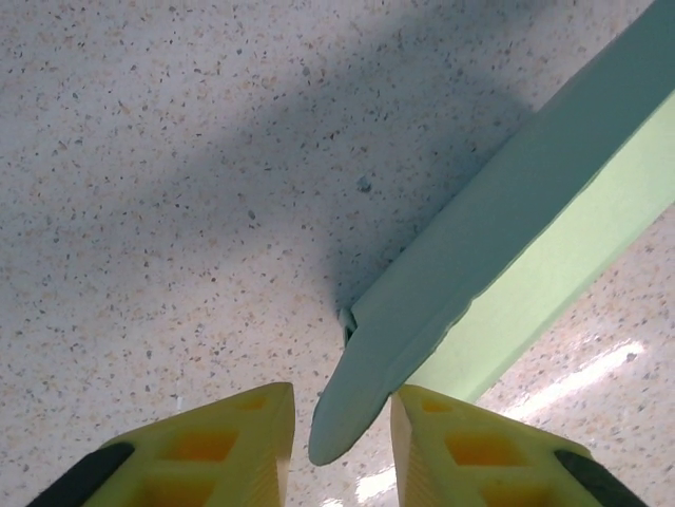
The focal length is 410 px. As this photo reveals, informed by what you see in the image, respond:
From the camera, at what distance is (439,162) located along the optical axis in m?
0.23

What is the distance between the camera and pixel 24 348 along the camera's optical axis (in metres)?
0.23

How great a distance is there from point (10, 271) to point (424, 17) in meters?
0.27

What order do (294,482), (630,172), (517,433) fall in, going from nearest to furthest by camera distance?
(517,433) < (630,172) < (294,482)

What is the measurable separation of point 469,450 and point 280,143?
191mm

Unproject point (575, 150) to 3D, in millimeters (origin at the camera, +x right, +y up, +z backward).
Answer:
(68, 29, -116)

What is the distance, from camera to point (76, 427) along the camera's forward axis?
22.4 centimetres

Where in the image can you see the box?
(548,211)

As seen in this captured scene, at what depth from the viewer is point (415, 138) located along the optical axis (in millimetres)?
227

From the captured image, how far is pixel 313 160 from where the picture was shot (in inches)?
8.94

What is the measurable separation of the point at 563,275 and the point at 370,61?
16.5cm

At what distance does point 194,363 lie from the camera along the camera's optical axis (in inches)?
8.85

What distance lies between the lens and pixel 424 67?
22.8cm

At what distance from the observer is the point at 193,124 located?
228 mm

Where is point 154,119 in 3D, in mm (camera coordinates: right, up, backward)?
(-102, 74, -228)

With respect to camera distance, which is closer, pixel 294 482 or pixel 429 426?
pixel 429 426

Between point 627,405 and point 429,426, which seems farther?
point 627,405

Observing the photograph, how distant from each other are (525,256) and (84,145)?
0.23 meters
